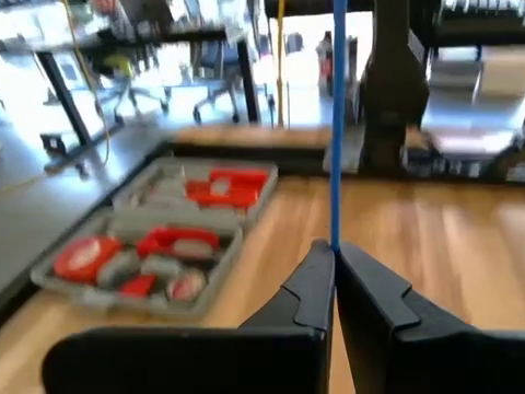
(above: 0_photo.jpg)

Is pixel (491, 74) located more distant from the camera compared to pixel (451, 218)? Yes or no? Yes.
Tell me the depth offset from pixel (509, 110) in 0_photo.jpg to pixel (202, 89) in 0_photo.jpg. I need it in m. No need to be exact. 1.2 m.
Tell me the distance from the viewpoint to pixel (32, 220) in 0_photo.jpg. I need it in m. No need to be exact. 2.1 m.
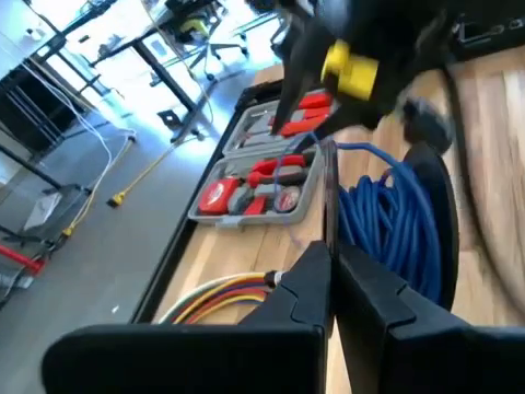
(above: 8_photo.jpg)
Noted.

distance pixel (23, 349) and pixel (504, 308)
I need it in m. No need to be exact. 2.7 m.
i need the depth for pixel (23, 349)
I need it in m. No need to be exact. 2.3 m.
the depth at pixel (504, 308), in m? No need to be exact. 0.3 m.
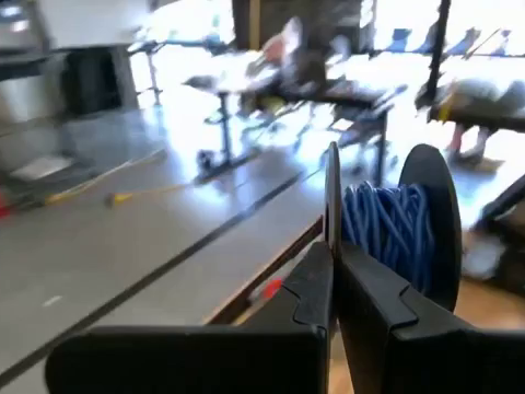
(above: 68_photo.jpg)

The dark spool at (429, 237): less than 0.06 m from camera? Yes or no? No.
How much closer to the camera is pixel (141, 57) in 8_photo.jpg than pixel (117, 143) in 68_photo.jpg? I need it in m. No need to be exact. 1.2 m.
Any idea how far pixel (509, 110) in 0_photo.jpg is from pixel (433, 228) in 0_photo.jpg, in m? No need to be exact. 2.6 m.
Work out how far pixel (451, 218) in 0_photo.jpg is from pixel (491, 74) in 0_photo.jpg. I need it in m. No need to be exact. 2.8 m.
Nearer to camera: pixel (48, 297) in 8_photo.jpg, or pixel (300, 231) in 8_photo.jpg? Pixel (300, 231) in 8_photo.jpg.
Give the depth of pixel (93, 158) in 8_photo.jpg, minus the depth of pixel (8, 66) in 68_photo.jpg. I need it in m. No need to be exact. 1.0 m.
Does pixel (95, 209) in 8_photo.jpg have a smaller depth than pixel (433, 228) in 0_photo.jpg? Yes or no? No.
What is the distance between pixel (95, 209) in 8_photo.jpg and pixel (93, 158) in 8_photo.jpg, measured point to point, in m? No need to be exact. 1.0 m.
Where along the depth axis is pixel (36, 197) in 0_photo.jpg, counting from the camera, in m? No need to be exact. 2.4 m.
